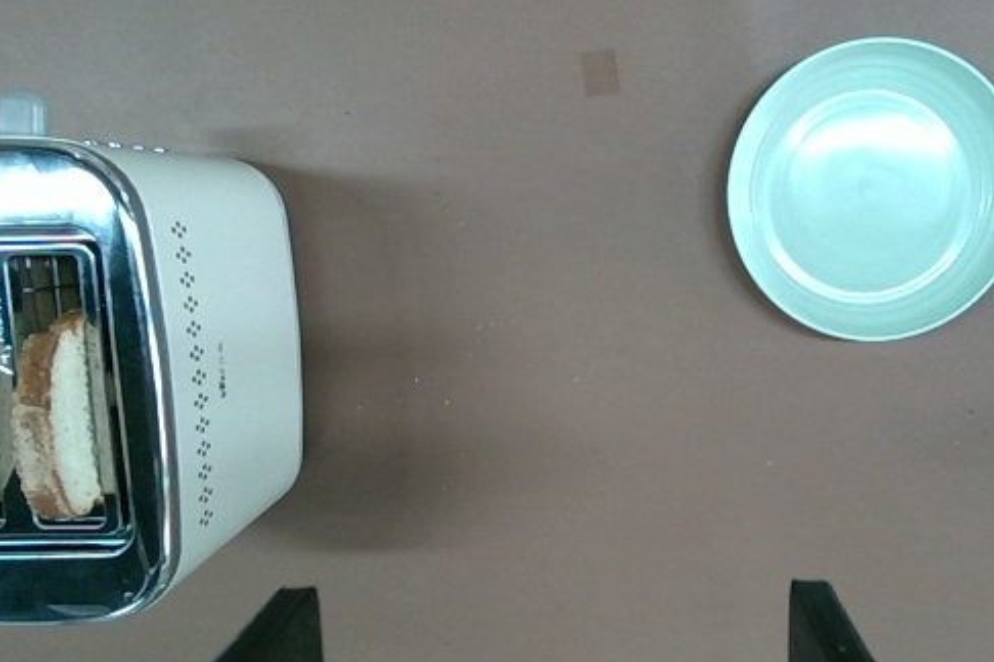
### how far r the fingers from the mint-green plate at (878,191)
0.442m

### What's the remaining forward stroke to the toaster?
0.231m

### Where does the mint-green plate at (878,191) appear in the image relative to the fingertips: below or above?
above

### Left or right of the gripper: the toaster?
left

